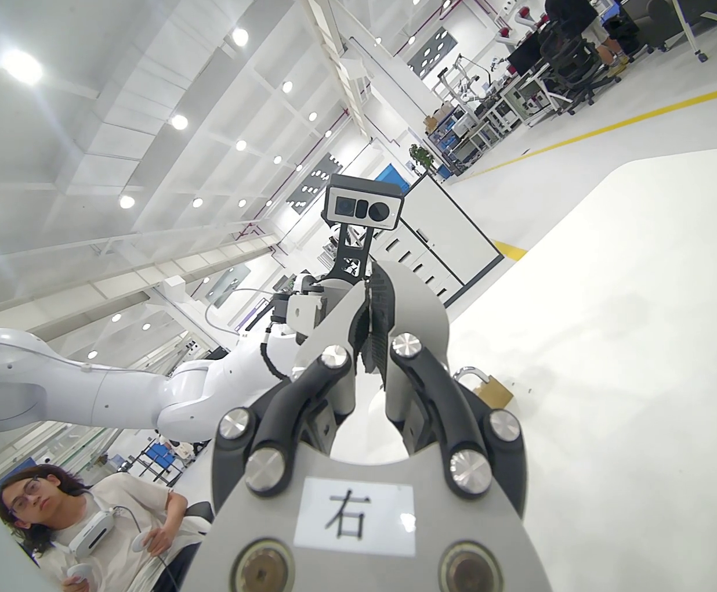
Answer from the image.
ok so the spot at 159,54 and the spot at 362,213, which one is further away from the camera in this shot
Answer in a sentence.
It would be the spot at 159,54.
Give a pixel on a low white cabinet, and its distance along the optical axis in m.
445,242, 2.12 m
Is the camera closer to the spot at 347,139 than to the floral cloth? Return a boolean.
I'd need a view that shows the floral cloth, and this one doesn't.
